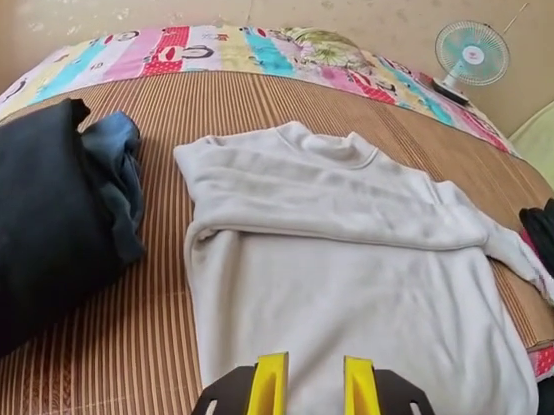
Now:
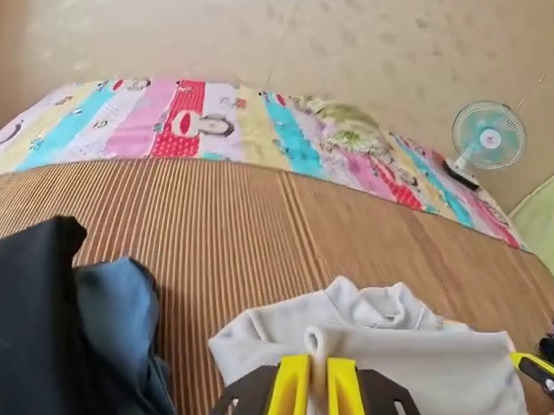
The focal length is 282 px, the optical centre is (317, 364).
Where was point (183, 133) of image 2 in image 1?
[168, 60]
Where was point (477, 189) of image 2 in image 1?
[466, 104]
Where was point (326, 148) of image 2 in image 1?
[301, 61]
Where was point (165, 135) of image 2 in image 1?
[153, 63]
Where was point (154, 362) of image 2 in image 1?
[130, 157]
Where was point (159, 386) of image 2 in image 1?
[130, 168]
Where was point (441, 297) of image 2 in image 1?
[403, 156]
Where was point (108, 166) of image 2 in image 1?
[105, 87]
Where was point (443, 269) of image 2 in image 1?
[409, 141]
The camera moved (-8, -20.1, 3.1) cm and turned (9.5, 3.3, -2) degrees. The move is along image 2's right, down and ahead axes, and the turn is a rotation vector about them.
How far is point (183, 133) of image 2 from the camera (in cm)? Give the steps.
Match in image 1: (168, 60)
Lens distortion: too large to triangulate
Depth by eye ≈ 45.8 cm
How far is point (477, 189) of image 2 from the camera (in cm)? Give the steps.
Match in image 1: (466, 104)
Lens distortion: too large to triangulate
Depth by eye ≈ 106.6 cm
